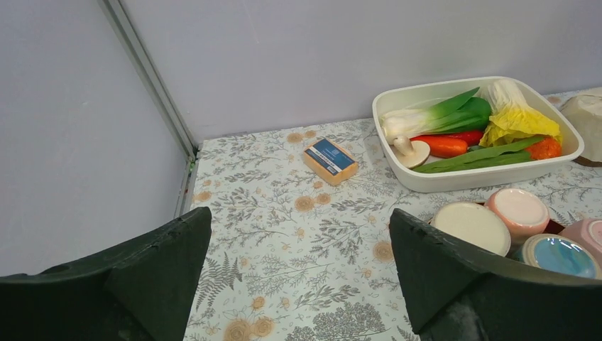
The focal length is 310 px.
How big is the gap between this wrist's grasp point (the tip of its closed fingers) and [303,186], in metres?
0.506

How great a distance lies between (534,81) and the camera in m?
0.747

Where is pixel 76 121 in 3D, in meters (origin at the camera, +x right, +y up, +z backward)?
(-0.323, 0.074, -0.431)

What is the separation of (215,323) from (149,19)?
55.4 cm

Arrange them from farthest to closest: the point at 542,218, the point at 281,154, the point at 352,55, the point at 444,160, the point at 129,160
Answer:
the point at 281,154, the point at 352,55, the point at 444,160, the point at 129,160, the point at 542,218

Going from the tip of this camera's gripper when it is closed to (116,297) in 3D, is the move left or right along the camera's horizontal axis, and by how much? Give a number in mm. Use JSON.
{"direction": "left", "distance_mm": 43}

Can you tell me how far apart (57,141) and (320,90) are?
1.668 feet

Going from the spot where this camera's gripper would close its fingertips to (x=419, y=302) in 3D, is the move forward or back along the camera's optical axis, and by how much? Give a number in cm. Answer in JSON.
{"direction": "back", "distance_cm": 4.1}

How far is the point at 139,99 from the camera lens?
606 mm

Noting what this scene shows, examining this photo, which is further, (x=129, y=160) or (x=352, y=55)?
(x=352, y=55)

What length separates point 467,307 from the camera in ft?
0.251

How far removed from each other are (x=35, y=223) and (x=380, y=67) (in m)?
0.661

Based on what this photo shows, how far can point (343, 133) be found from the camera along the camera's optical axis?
75.0cm

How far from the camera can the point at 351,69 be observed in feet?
2.231

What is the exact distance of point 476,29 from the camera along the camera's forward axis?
25.05 inches

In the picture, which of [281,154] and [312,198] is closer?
[312,198]

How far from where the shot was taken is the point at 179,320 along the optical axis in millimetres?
111

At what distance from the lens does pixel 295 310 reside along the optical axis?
1.606 ft

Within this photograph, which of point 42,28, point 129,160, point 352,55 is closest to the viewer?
point 42,28

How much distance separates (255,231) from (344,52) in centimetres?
41.6

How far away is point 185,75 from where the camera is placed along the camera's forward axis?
2.153 feet

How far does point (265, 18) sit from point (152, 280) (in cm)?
59.1

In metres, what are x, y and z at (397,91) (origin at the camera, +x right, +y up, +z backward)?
(0.221, 0.191, -0.705)

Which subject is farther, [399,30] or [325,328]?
[399,30]

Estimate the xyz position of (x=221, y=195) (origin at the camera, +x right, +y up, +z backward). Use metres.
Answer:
(-0.175, -0.046, -0.664)

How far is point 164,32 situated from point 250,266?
1.551 ft

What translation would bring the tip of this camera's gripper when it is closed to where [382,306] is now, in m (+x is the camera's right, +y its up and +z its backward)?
(0.128, -0.190, -0.329)
